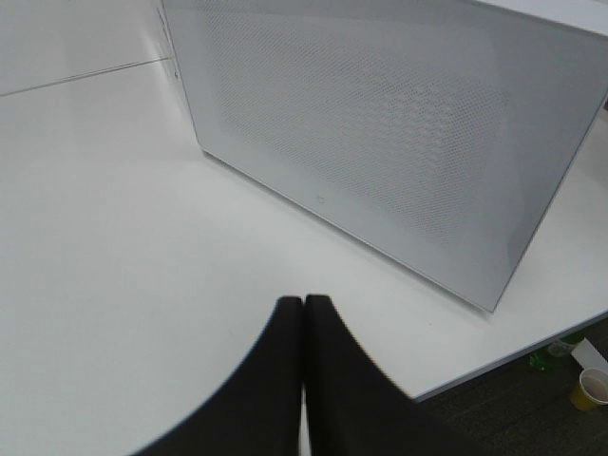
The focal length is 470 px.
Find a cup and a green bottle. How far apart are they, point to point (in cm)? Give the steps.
Cup: at (590, 393), depth: about 108.3 cm
Green bottle: at (549, 356), depth: about 114.5 cm
Difference in the image plane: about 9.1 cm
Depth difference = 114.5 - 108.3 = 6.2 cm
Straight-line distance = sqrt(difference in the image plane^2 + depth difference^2) = sqrt(9.1^2 + 6.2^2) = 11.0 cm
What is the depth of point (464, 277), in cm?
37.6
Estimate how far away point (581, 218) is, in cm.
46.5
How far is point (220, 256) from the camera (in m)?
0.45
